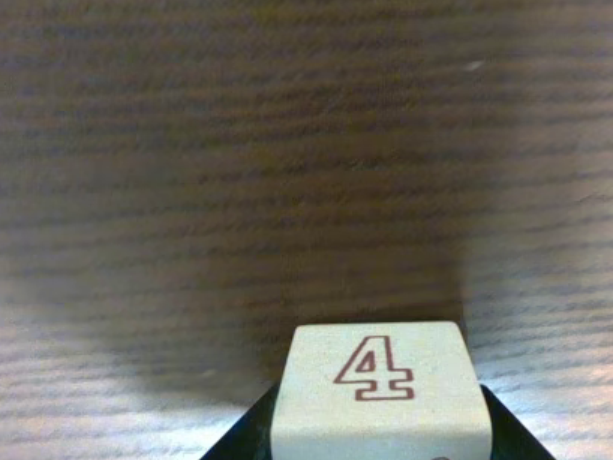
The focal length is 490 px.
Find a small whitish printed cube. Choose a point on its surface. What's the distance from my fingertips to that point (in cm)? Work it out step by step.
Where the fingertips would meet: at (375, 410), depth ≈ 9.5 cm
Small whitish printed cube: at (381, 433), depth ≈ 7.0 cm
Forward = object depth − fingertip depth = 7.0 − 9.5 = -2.5 cm
Right of the fingertips ≈ 0.1 cm
Down from the fingertips ≈ -0.6 cm
Distance = √(forward² + right² + down²) = √((-2.5)² + 0.1² + (-0.6)²) = 2.6 cm
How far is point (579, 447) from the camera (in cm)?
11.0
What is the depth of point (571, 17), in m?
0.08
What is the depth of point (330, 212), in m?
0.09
